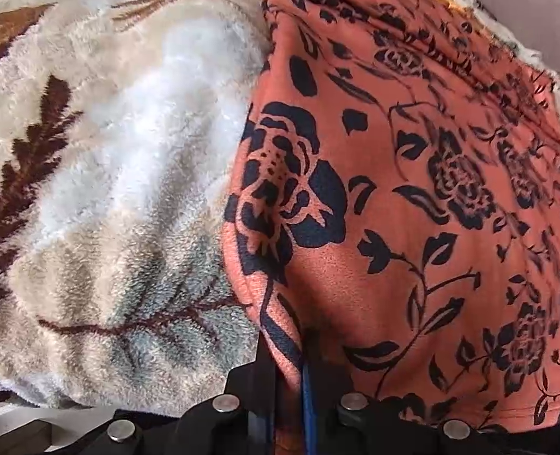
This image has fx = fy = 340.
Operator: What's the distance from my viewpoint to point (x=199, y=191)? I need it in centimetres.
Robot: 14 cm
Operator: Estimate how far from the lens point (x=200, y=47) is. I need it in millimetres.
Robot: 137 mm
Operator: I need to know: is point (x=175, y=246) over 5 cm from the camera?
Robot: yes
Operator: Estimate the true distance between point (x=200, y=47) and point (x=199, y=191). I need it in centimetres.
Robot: 7 cm
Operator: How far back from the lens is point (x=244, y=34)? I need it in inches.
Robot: 6 in
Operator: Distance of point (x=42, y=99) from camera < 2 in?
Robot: no
